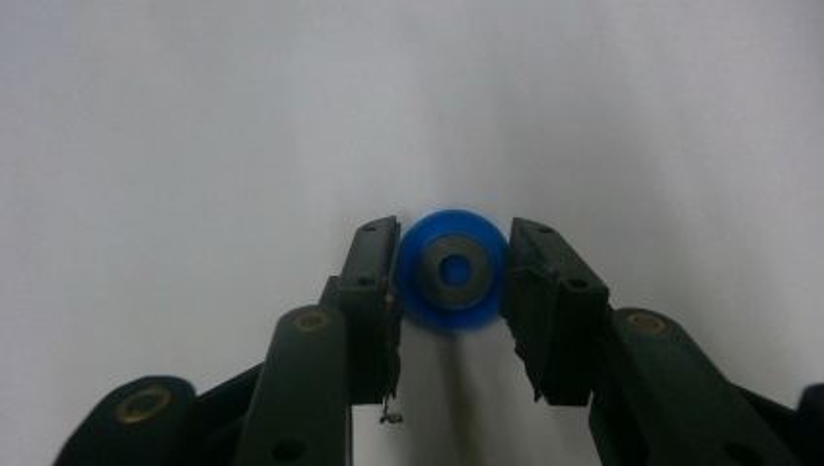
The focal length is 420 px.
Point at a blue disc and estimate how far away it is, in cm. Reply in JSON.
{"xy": [453, 245], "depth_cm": 8.7}
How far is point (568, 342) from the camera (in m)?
0.07
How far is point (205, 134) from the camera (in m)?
0.12
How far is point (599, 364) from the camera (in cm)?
7.3
